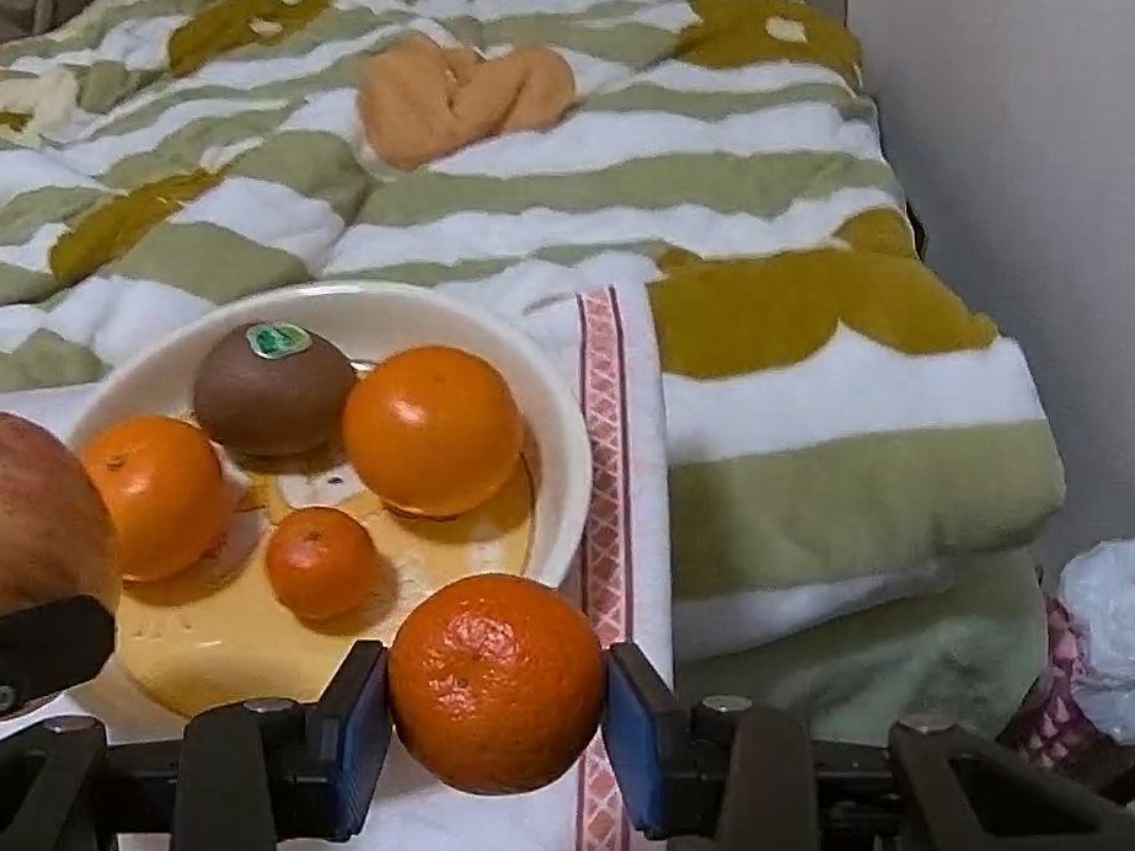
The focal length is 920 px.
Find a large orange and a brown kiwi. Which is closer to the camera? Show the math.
Large orange: at (435, 428), depth ~ 29.0 cm
Brown kiwi: at (277, 389), depth ~ 32.0 cm
Compare the depths: 29.0 < 32.0
Answer: large orange
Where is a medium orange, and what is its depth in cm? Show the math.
Position in the image: (156, 494)
Edge pixels: (143, 416), (192, 571)
Size in the image = sqrt((192 - 143)**2 + (571 - 416)**2) = 163 px
Real size ~ 5.5 cm
Distance from the camera = focal length * real size / size in the image = 920 * 5.5 / 163 = 31.0 cm
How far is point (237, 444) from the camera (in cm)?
32.8
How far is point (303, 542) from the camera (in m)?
0.28
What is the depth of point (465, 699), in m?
0.12
